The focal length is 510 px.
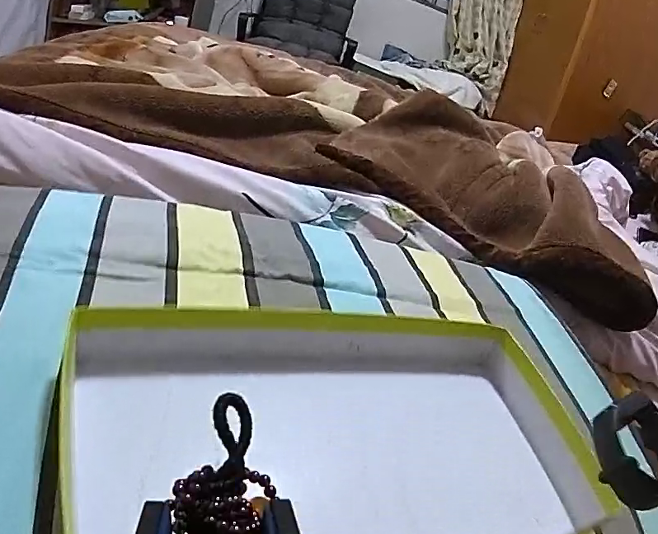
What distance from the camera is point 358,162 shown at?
686mm

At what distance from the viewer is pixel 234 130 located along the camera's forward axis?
28.61 inches

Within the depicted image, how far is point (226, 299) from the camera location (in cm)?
30.9

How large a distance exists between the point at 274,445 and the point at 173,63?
912 millimetres

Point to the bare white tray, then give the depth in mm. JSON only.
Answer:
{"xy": [387, 461], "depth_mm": 243}

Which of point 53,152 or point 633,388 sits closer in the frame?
point 53,152

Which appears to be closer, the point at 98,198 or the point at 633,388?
the point at 98,198

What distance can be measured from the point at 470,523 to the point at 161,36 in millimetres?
1438

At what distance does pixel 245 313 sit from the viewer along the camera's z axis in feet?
0.838

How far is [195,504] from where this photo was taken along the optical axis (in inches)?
4.25

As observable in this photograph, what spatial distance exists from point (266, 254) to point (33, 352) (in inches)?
7.10

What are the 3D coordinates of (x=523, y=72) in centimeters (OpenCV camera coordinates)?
(96.0, -96.6, 220.3)

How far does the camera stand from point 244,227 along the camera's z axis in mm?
388

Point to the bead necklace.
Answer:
(223,527)

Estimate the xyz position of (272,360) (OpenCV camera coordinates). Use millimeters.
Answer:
(-31, 51, 273)

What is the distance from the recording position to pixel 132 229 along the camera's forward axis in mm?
338

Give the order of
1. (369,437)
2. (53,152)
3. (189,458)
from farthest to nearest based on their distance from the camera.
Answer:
(53,152)
(369,437)
(189,458)

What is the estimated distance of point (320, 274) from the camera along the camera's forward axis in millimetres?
365

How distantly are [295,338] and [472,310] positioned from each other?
0.659 ft
